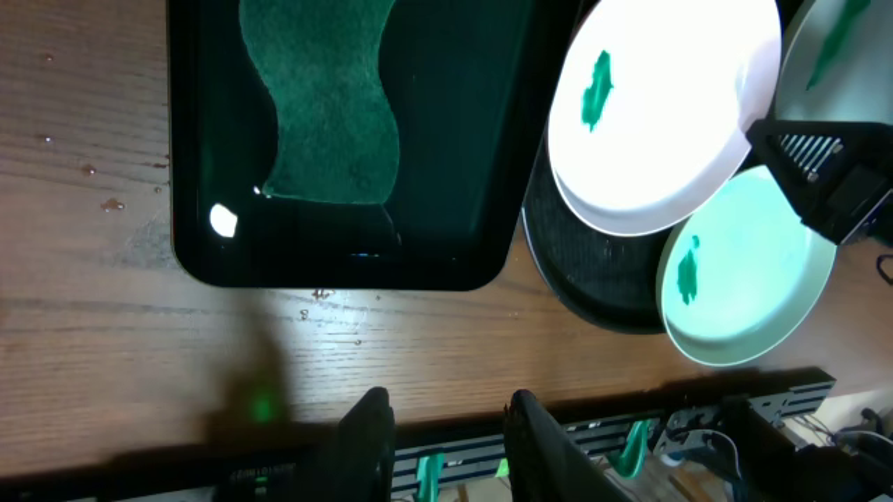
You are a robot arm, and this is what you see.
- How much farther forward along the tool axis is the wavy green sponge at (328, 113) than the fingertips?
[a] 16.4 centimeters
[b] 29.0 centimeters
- a
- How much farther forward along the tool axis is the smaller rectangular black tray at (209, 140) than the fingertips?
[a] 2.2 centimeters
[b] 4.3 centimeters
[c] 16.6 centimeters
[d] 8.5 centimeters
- c
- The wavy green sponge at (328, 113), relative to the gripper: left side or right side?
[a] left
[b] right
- a
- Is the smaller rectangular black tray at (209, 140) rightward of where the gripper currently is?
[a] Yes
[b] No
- b
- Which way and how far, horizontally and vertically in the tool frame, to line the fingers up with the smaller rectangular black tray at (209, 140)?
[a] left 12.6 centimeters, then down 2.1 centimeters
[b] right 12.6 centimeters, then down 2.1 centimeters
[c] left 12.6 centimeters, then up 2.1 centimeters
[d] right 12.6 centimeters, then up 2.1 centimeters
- c
